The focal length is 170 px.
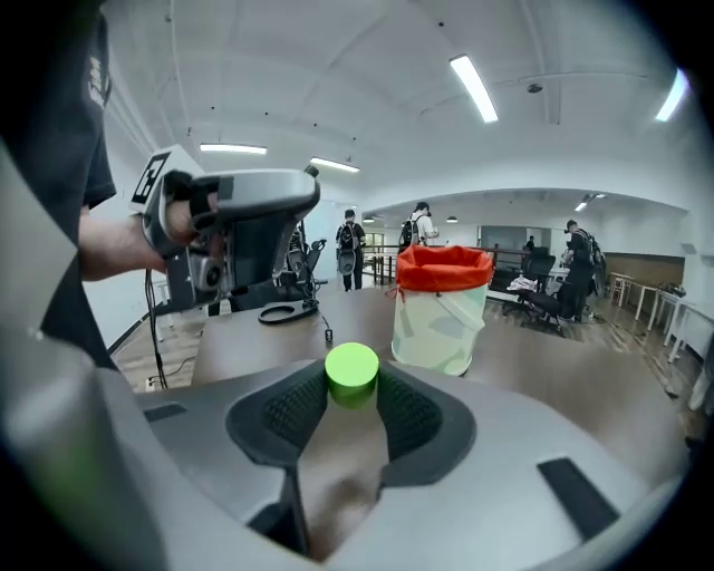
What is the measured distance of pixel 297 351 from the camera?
0.363 meters

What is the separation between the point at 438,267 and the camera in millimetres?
249

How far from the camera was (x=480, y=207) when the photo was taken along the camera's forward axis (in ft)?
12.521

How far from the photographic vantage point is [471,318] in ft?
0.791

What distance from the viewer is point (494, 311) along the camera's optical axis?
7.014ft

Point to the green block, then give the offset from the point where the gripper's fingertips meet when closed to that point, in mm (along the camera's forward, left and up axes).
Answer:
(354, 371), offset (-17, -6, 0)

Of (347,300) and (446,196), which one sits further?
(446,196)

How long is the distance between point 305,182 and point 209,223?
0.285ft

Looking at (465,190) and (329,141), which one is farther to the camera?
(329,141)

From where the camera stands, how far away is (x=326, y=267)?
498.6 cm

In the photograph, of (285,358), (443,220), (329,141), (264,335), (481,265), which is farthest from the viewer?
(443,220)

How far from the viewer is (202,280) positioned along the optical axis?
0.112 meters

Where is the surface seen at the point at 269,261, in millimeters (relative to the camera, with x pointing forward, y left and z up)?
(156, 87, 19)

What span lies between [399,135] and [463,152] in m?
1.503

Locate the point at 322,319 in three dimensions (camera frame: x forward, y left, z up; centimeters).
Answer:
(54.6, 11.1, -13.2)

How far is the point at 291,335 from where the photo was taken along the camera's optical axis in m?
0.436

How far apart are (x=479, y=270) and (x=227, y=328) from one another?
65.6 centimetres

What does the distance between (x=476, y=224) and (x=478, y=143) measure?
2237 mm
